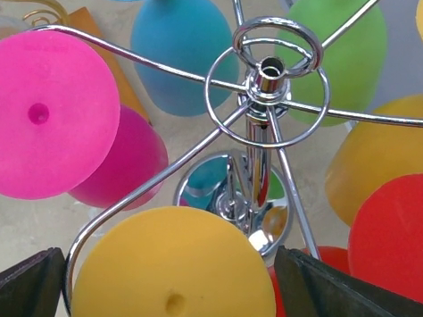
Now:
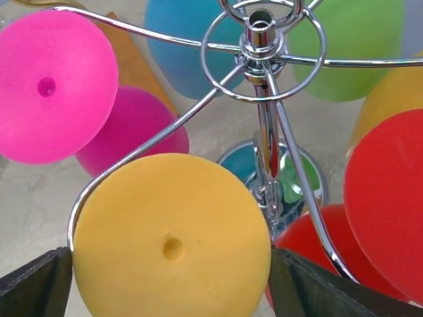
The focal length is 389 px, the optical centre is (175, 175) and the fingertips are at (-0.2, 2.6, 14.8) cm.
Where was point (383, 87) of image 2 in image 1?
[368, 127]
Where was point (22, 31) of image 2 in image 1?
[14, 51]
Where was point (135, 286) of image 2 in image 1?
out of view
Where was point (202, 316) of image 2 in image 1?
out of view
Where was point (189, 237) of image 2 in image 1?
[193, 293]
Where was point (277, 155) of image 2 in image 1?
[266, 189]
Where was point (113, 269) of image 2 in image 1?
out of view
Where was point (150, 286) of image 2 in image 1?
out of view
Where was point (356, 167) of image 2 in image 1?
[360, 226]
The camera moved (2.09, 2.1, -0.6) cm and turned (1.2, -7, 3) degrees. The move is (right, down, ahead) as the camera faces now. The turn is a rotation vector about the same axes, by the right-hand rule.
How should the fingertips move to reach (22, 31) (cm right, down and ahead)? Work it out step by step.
Match in image 1: (14, 51)
Lens distortion: small
Corrected for the turn = (14, 51) rotated by (-1.2, 7, -3) degrees = (62, 72)
Disparity in y = 72 - 31 = 41 px
Pixels from centre = 72 - 175 = -103 px
Depth = (focal length * move down - pixels from centre * move ahead) / disparity = (389 * 2.1 - (-103) * (-0.6)) / 41 = (816.9 - 61.8) / 41 = 755.1 / 41 = 18.4 cm
Right of the camera = (x - centre x) * depth / focal length = (22 - 175) * 18.4 / 389 = -7.2 cm
Down from the camera = (y - centre y) * depth / focal length = (31 - 175) * 18.4 / 389 = -6.8 cm
Offset = (right, down, depth) - fingertips = (-7.2, -6.8, 18.4) - (-0.2, 2.6, 14.8) = (-7.0, -9.4, 3.6) cm
Between the fingers? no
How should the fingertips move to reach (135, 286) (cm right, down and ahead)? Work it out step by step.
Match in image 1: out of view, so can't triangulate
Estimated depth ≈ 13.3 cm
Right of the camera = (x - centre x) * depth / focal length = (135 - 175) * 13.3 / 389 = -1.4 cm
Down from the camera = (y - centre y) * depth / focal length = (286 - 175) * 13.3 / 389 = 3.8 cm
Offset = (right, down, depth) - fingertips = (-1.4, 3.8, 13.3) - (-0.2, 2.6, 14.8) = (-1.2, 1.2, -1.5) cm
Between the fingers? yes
